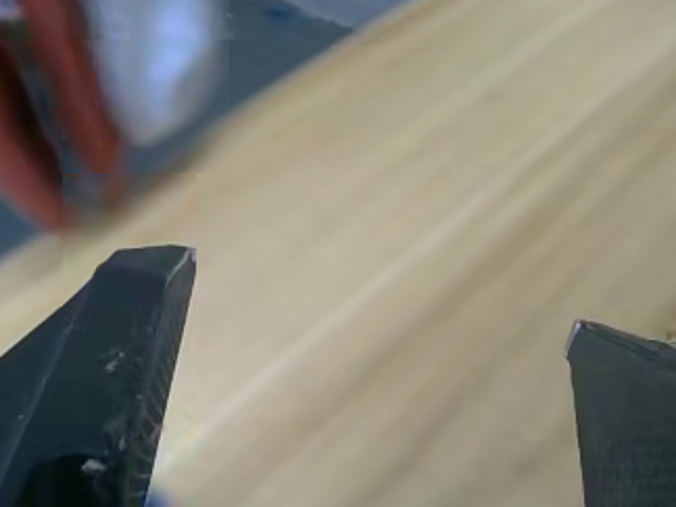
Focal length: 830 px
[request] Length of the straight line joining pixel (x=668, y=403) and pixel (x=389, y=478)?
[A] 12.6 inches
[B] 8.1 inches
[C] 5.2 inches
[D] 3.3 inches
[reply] [B]
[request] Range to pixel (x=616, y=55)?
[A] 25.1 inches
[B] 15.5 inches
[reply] [B]
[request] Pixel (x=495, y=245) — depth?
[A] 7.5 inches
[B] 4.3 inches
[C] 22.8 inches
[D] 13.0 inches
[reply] [D]
